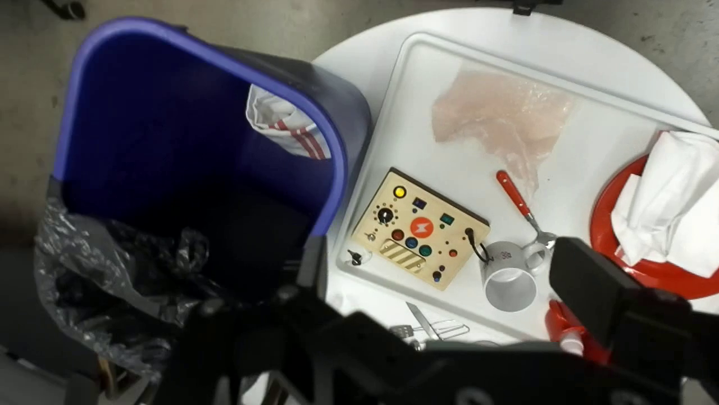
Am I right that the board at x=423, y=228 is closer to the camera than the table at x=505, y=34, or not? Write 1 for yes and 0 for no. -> 0
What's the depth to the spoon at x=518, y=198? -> 676 millimeters
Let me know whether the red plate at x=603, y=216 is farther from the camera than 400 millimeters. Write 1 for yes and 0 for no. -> 1
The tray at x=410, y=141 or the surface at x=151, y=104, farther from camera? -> the tray at x=410, y=141
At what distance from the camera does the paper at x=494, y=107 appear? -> 650 millimeters
